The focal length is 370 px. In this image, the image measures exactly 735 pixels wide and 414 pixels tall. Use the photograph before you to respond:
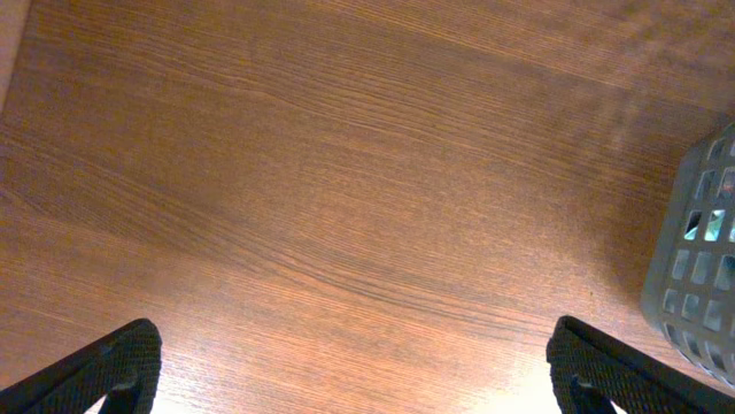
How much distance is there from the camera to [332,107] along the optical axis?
0.371 m

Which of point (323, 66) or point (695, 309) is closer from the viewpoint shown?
point (695, 309)

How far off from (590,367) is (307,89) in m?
0.353

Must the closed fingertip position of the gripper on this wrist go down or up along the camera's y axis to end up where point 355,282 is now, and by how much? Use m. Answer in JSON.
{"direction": "down", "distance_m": 0.039}

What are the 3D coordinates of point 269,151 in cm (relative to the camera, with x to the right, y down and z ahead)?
(-10.0, -5.7, 37.1)

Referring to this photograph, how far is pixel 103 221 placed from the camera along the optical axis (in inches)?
14.73

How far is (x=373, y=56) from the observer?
0.370 metres

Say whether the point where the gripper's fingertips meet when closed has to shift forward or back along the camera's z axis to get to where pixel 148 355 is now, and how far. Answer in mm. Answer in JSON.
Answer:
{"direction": "back", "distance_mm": 18}

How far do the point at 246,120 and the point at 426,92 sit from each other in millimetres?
182

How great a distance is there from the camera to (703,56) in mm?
363

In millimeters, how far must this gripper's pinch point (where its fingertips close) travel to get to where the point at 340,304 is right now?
282

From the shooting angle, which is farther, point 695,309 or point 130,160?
point 130,160

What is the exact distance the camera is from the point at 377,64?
370 millimetres

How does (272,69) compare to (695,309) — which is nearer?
(695,309)

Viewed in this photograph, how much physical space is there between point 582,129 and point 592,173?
44 millimetres

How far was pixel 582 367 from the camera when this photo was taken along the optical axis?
0.069 m

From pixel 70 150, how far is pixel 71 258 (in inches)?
4.32

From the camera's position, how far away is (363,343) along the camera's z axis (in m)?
0.369

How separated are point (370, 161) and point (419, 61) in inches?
4.37

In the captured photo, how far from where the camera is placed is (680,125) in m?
0.363

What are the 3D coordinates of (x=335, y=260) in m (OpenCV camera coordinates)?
(-0.033, 0.052, 0.370)

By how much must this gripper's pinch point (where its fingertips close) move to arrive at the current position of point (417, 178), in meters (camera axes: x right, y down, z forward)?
(0.048, -0.063, 0.273)

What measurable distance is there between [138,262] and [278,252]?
0.469 ft

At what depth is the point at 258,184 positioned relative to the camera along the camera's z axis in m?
0.371

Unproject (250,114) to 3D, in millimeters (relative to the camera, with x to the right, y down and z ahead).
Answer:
(-118, -94, 372)
